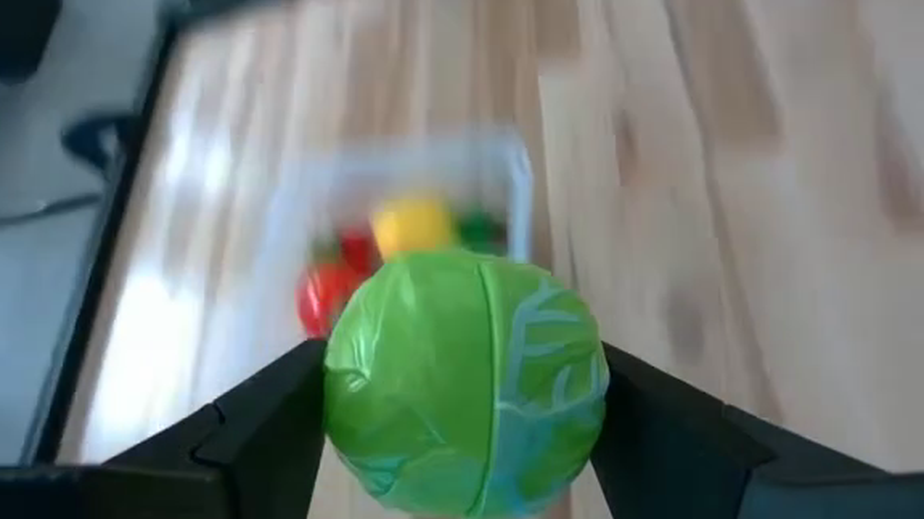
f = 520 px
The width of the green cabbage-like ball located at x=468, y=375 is 4.7 centimetres.
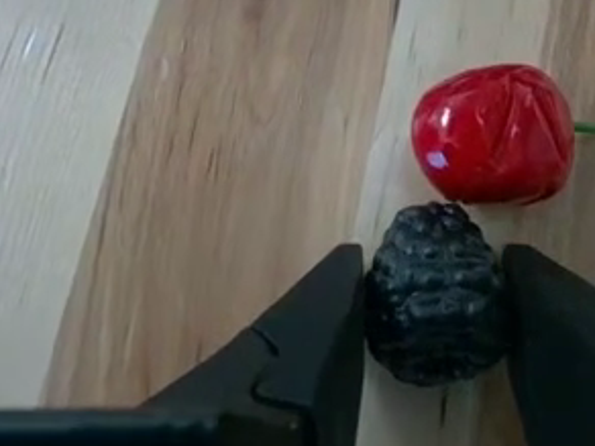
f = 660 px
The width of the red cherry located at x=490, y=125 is 2.5 centimetres.
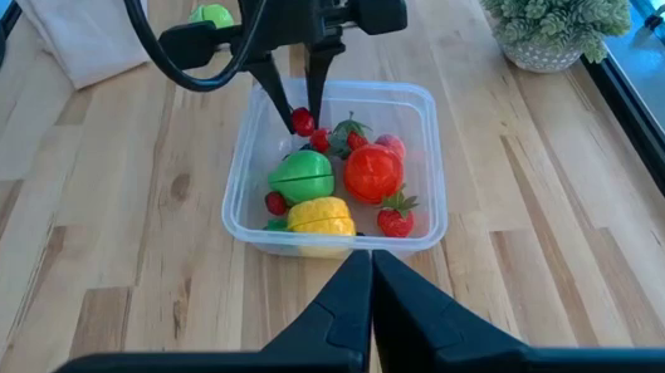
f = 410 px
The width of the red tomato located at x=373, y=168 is 5.2 centimetres.
